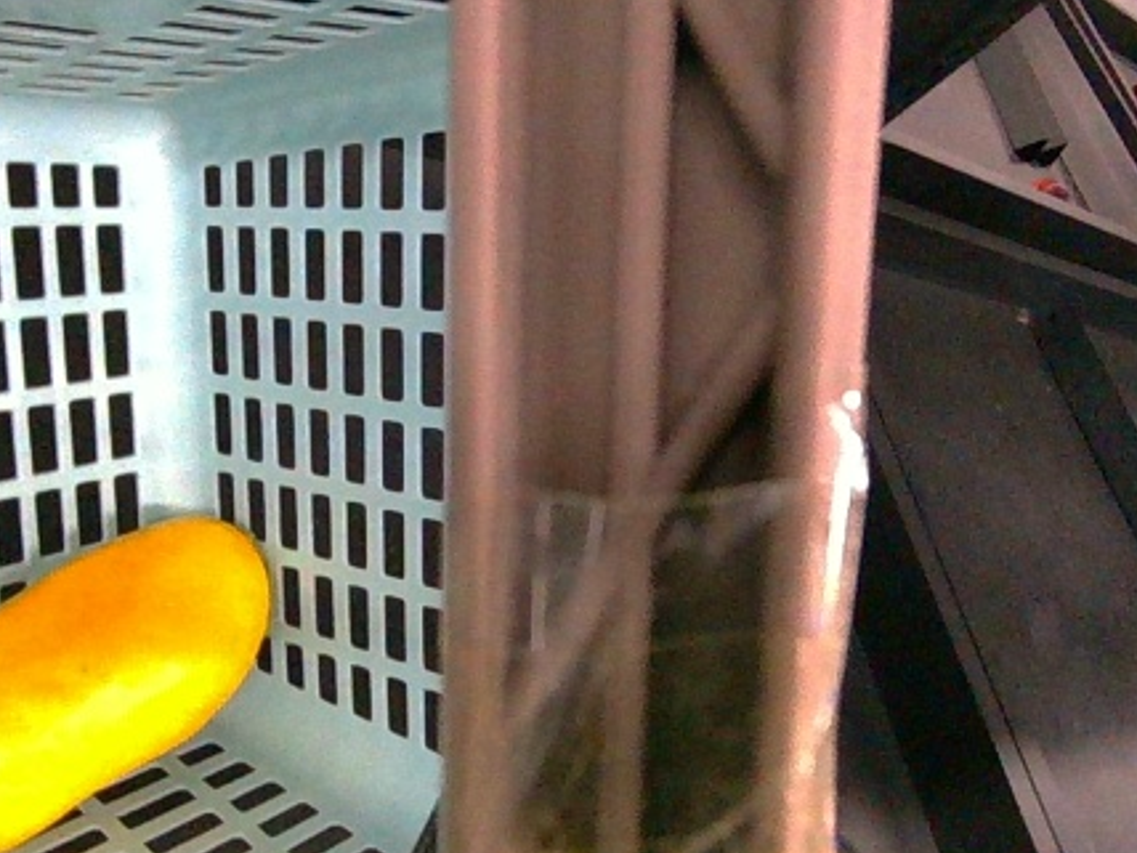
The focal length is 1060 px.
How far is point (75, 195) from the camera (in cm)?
32.1
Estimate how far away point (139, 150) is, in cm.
33.0
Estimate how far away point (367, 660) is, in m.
0.32
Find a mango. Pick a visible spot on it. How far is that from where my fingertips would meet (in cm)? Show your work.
Where the fingertips would meet: at (585, 623), depth: about 10.2 cm
Mango: at (86, 686), depth: about 28.0 cm
Ahead = object depth - fingertip depth = 28.0 - 10.2 = 17.8 cm
Right of the fingertips: about -11.4 cm
Down from the fingertips: about 4.9 cm
Distance = sqrt(ahead^2 + right^2 + down^2) = sqrt(17.8^2 + (-11.4)^2 + 4.9^2) = 21.7 cm
